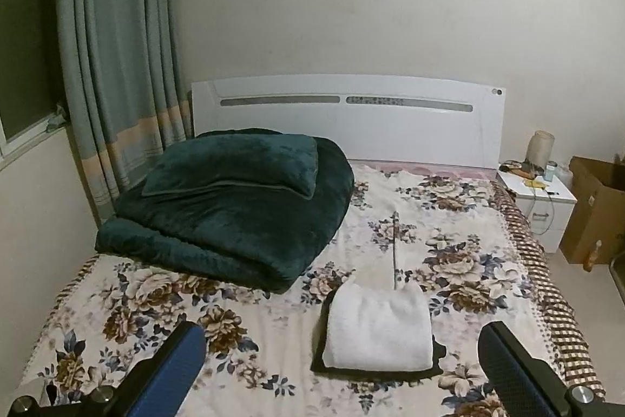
Edge to edge, how wide is the white garment at (375, 328)?
Roughly 23.5 cm.
How far is the white garment at (375, 328) from where the picture was taken?
Roughly 71.3 cm.
Distance of the white garment at (375, 328) relative to the dark green blanket at (249, 236)?
Roughly 46.9 cm.
